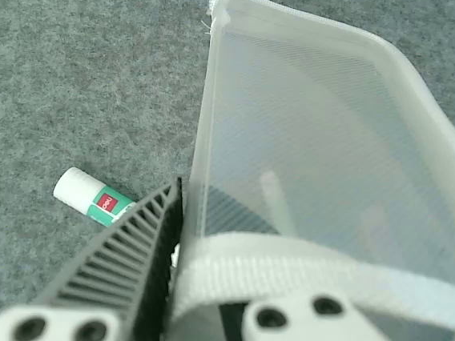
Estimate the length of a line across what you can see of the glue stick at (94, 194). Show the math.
Real size ≈ 1.9 cm
Endpoints: (83, 213), (102, 182)
Apparent size = √((102 − 83)² + (213 − 182)²) = 36 px
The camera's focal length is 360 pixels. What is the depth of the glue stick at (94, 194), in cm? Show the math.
Depth = focal length × real size / apparent size = 360 × 1.9 / 36 = 19.0 cm
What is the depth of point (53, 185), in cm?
21.0
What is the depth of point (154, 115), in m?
0.226
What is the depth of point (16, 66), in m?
0.222
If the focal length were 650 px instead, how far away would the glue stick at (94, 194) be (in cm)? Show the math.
Depth = focal length × real size / apparent size = 650 × 1.9 / 36 = 34.3 cm
